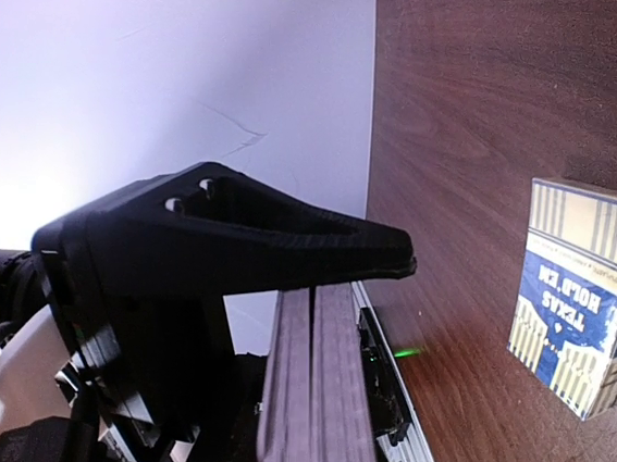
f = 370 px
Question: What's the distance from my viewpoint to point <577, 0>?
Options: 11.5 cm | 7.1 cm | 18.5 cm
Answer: 11.5 cm

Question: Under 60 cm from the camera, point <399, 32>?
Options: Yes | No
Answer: Yes

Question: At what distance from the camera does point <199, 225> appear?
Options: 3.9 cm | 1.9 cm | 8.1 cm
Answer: 8.1 cm

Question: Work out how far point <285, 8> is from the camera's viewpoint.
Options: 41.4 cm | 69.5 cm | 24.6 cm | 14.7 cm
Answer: 41.4 cm

